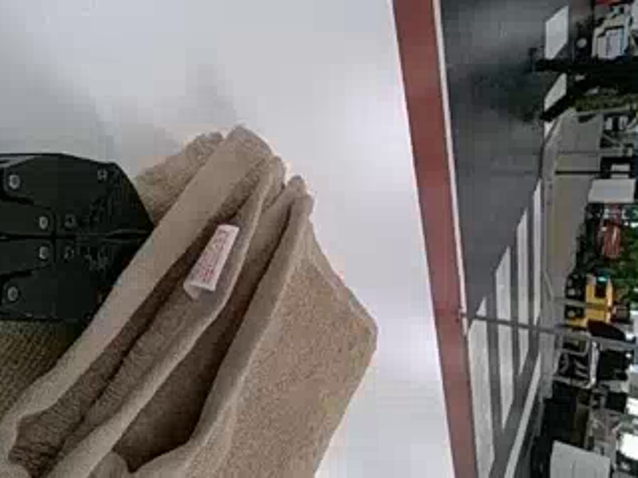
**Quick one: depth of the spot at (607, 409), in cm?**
820.5 centimetres

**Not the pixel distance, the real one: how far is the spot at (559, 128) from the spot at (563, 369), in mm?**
4327 millimetres

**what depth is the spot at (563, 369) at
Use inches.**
318.2 inches

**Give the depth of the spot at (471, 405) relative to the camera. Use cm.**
408.0 centimetres

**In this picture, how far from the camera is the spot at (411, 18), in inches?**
92.8 inches

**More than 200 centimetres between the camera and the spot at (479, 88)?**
yes

